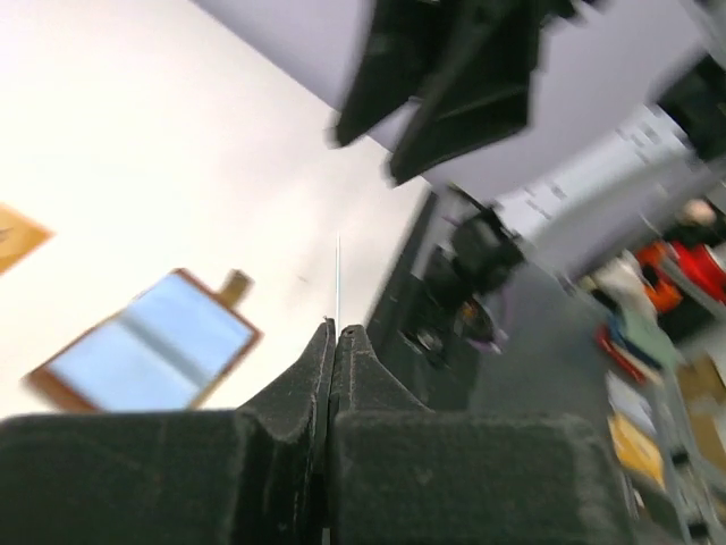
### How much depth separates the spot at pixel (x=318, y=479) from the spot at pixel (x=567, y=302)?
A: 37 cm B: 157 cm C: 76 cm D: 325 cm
C

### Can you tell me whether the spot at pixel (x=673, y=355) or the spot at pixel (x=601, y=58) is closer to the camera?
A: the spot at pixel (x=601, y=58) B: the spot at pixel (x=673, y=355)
A

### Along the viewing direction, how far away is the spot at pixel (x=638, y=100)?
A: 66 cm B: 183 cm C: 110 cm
A

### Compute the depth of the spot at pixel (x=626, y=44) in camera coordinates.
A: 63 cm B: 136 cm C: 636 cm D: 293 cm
A

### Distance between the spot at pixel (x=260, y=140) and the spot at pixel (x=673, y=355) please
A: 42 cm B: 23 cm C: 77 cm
C

